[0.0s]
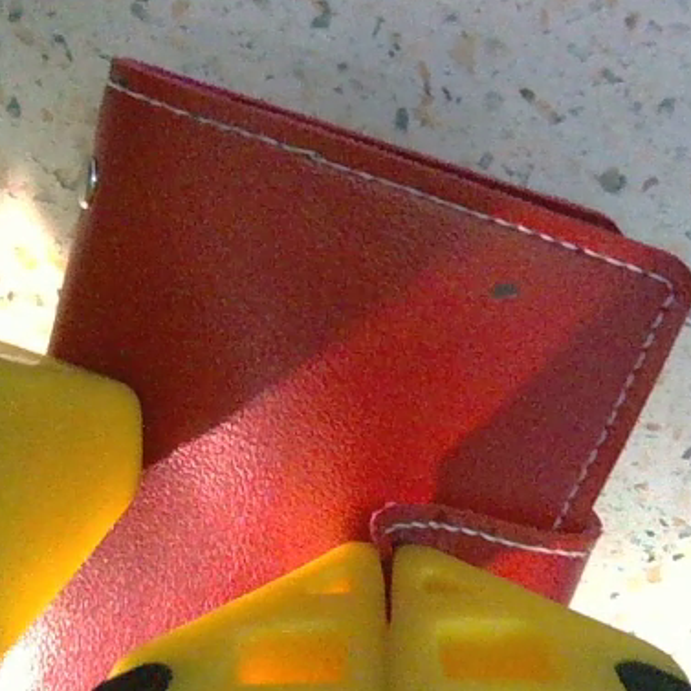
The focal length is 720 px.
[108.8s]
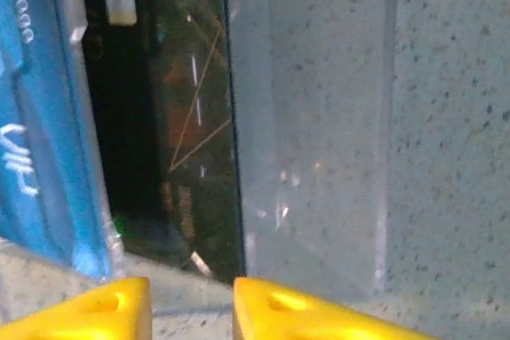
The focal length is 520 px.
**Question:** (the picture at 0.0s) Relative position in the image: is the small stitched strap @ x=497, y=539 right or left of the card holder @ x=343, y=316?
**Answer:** Right.

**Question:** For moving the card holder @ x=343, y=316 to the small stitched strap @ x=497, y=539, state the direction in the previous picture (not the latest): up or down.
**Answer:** Down.

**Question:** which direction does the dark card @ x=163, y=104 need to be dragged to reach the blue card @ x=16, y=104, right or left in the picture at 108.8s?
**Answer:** Left.

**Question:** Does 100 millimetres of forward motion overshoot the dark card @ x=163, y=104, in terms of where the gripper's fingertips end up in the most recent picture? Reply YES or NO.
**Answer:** YES.

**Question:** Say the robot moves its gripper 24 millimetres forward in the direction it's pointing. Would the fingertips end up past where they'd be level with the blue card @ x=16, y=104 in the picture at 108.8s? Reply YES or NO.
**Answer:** NO.

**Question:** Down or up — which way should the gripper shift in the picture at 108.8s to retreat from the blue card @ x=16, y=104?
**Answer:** Down.

